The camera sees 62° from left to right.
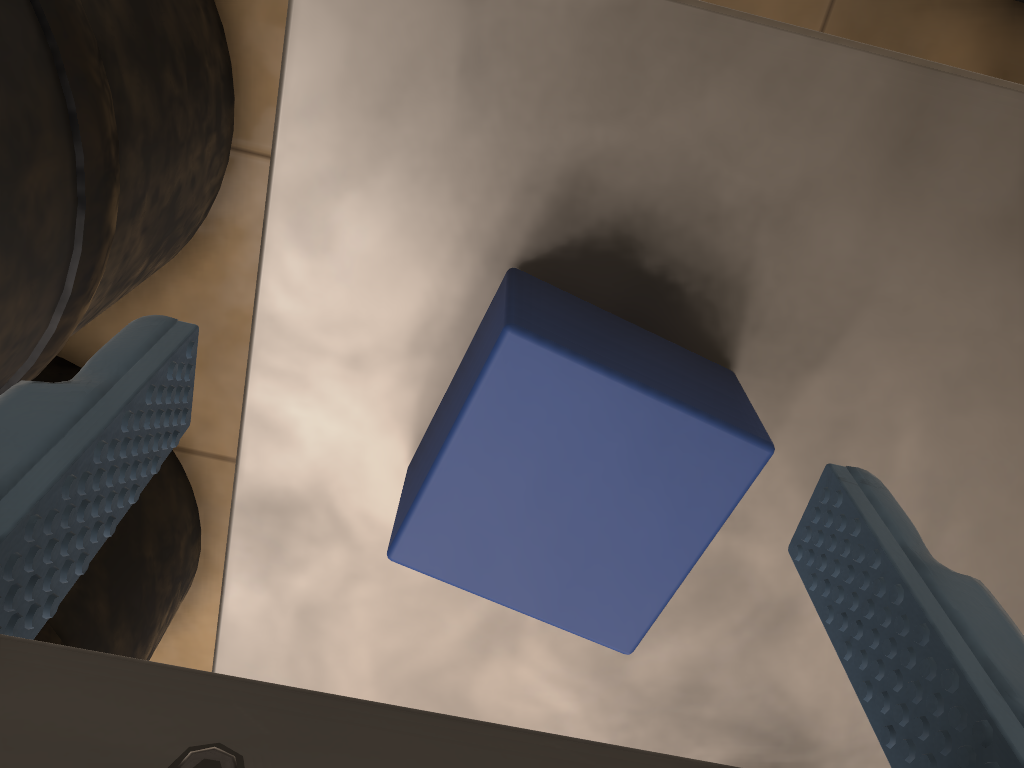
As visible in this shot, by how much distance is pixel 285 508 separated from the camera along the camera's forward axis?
0.259m

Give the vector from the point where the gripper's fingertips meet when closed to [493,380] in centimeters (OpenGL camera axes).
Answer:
(-0.4, 1.1, -3.9)

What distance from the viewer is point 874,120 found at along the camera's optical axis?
0.689ft

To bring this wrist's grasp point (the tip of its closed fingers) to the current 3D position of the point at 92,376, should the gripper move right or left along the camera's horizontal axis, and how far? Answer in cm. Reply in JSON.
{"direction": "left", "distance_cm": 5.8}

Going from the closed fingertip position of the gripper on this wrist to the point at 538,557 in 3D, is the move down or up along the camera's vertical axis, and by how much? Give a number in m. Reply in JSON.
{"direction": "down", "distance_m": 0.032}

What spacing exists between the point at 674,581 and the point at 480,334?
79mm

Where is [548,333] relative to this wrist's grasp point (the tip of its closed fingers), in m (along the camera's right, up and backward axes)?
(0.008, 0.022, -0.039)

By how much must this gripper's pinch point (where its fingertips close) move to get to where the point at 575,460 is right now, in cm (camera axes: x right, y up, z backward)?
(1.5, -0.7, -4.7)

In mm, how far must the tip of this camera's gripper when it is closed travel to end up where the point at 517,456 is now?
47

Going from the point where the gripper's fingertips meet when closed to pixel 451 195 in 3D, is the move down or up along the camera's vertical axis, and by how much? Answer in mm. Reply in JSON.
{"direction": "up", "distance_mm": 59}

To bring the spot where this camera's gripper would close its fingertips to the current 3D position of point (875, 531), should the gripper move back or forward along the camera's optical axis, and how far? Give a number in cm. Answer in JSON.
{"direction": "back", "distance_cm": 1.8}

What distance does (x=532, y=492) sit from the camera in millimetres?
203

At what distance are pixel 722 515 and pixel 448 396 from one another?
77 mm

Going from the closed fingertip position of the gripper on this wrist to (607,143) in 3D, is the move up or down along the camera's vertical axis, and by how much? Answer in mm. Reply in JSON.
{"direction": "up", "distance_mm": 70}

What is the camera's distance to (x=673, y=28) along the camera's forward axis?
20.2 centimetres

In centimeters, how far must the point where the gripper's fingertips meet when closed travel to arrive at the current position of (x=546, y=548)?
6.5

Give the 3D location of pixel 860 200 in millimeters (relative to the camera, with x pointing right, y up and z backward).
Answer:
(89, 47, -218)

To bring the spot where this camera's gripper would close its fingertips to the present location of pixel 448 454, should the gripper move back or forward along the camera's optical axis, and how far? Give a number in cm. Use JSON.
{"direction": "forward", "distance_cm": 4.7}

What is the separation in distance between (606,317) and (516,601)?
76mm

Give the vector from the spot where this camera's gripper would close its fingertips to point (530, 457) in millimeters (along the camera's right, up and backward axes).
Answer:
(4, -7, -47)
